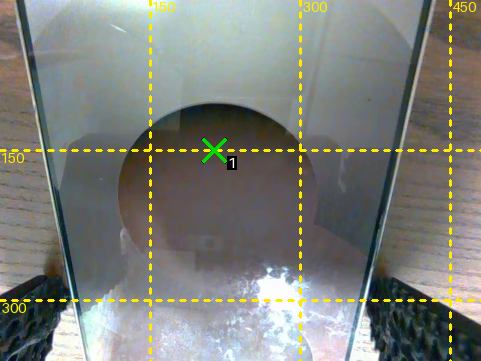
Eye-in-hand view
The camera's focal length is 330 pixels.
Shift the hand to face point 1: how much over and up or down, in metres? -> Shift it 0.000 m right and 0.047 m up.
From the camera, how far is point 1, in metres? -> That's 0.071 m.
